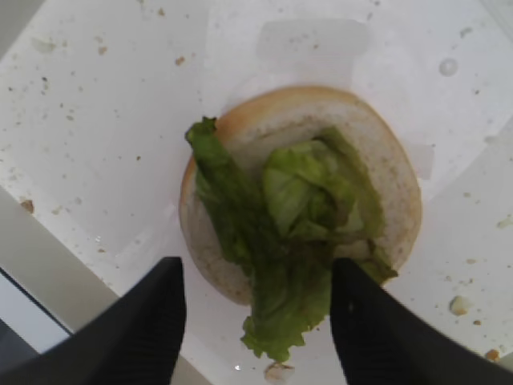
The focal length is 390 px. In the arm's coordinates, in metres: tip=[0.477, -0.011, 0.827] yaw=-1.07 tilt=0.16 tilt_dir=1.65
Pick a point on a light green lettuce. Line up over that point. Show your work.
Light green lettuce: pixel (296, 233)
Spot straight below the gripper: (261, 274)
Offset right in the picture ≈ 0.010 m
Offset up in the picture ≈ 0.013 m
Picture right, in the arm's axes = (cos(yaw), sin(yaw)) = (cos(-1.07), sin(-1.07)) = (0.480, -0.877)
Picture up, in the arm's axes = (-sin(yaw), cos(yaw)) = (0.877, 0.480)
Move = offset right × picture right + offset up × picture up = 0.010 × (0.480, -0.877) + 0.013 × (0.877, 0.480) = (0.016, -0.003) m
Target = tip + move = (0.477, -0.011) + (0.016, -0.003) = (0.493, -0.014) m
Distance to move = √(0.016² + (-0.003)²) = 0.016 m
Lined up already (within 0.02 m)? 0.016 < 0.02, so yes
